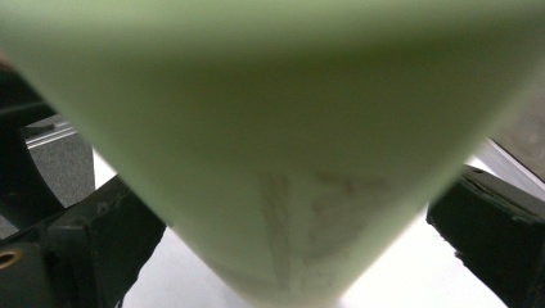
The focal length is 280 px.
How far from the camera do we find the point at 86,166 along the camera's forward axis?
3.335 feet

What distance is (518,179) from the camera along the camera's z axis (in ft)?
0.669

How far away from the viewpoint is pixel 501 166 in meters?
0.211

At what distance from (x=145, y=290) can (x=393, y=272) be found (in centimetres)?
15.7

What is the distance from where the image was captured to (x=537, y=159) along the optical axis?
194 mm

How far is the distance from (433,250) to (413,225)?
0.019m

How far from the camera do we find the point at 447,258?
176 mm

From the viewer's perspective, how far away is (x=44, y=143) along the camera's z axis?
106.2 cm

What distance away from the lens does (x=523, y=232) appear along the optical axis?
61mm

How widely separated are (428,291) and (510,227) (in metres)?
0.129

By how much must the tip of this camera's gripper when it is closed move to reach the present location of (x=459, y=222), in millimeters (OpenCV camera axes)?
(42, 12, -38)

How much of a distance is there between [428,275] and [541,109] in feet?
0.431

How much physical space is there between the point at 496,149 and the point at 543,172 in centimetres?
3.2

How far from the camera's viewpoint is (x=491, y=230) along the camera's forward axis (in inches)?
2.65

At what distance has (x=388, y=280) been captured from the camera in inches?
6.74

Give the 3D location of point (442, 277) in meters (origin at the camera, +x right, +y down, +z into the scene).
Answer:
(0.105, 0.076, 0.170)

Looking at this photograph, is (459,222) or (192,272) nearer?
(459,222)

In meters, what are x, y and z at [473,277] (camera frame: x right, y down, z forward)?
(0.123, 0.076, 0.169)

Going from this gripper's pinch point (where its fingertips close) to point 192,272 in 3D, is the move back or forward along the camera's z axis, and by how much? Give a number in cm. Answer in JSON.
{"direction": "forward", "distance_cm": 6.9}

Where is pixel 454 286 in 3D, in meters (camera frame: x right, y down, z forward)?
(0.110, 0.080, 0.167)
